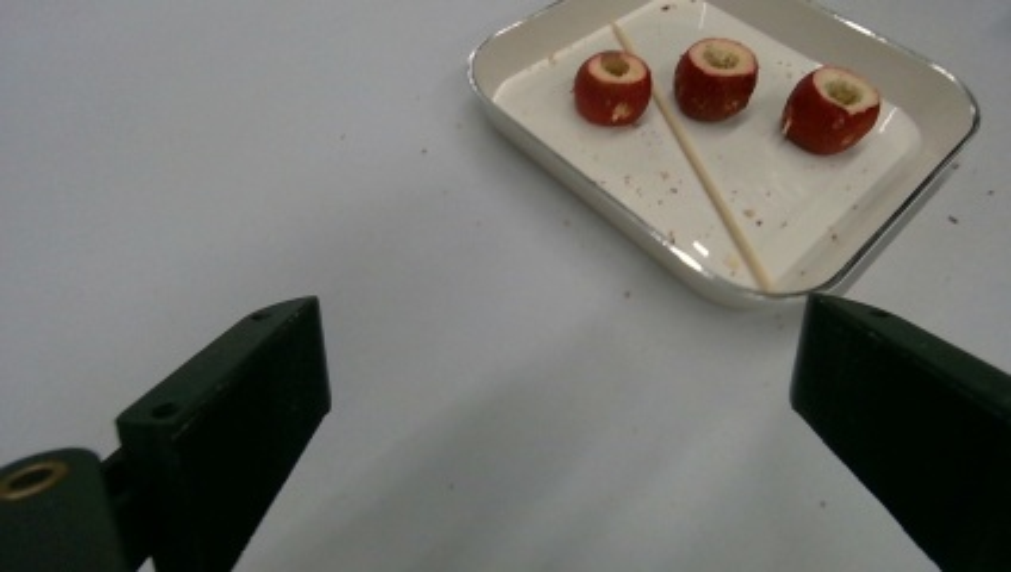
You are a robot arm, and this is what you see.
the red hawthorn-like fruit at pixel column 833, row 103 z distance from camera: 179mm
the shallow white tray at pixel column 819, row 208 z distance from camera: 181mm
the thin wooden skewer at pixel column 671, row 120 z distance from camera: 202mm
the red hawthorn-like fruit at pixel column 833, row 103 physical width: 29mm
